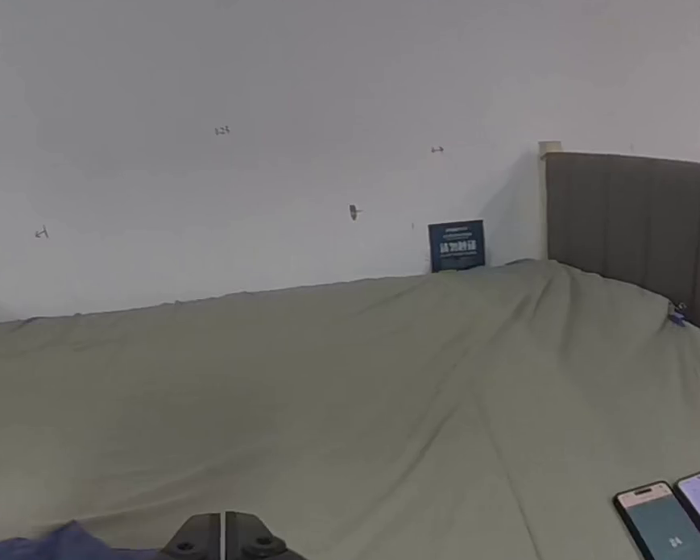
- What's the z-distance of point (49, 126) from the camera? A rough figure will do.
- approx. 1.15 m
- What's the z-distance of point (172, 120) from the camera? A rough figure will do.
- approx. 1.22 m
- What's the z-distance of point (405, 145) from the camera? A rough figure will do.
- approx. 1.32 m
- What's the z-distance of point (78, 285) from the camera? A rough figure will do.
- approx. 1.29 m
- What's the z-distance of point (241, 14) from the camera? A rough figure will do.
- approx. 1.17 m
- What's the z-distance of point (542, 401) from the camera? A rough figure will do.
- approx. 0.60 m
